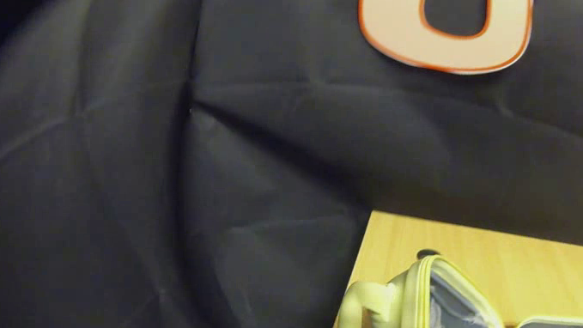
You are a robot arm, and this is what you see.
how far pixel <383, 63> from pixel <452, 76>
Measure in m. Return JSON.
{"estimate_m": 0.127}
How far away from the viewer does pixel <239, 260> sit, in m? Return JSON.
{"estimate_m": 0.654}
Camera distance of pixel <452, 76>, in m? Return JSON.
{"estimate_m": 0.415}
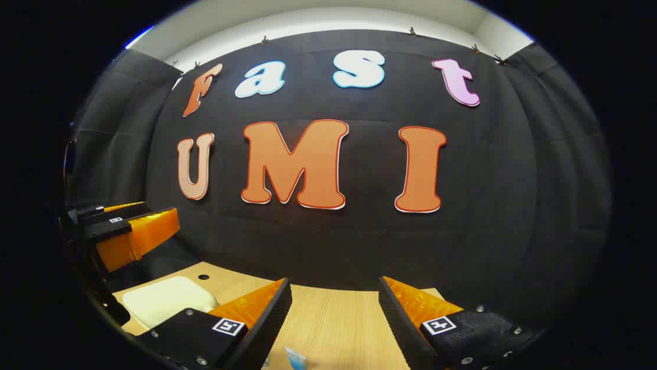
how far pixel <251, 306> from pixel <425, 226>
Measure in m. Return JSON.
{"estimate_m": 0.564}
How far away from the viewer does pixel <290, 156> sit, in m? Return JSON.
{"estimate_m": 0.568}
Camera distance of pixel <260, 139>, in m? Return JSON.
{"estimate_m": 0.585}
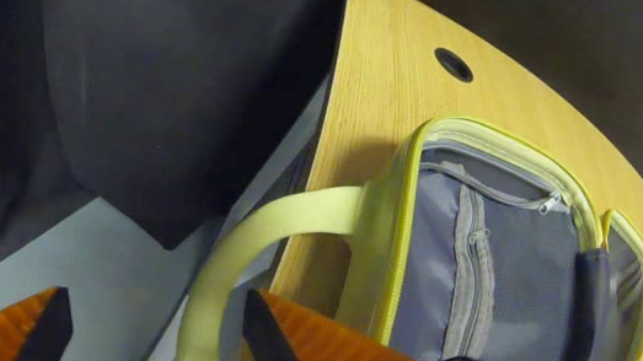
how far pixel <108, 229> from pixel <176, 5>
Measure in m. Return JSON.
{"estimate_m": 0.469}
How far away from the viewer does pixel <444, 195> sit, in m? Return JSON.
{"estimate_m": 0.261}
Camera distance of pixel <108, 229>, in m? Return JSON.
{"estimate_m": 0.643}
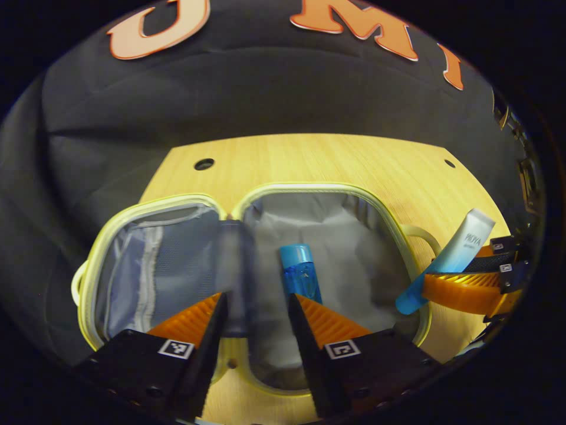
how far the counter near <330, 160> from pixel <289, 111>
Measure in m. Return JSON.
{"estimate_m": 0.197}
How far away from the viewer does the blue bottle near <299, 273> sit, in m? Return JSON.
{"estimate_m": 0.244}
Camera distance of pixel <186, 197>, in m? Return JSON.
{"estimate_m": 0.280}
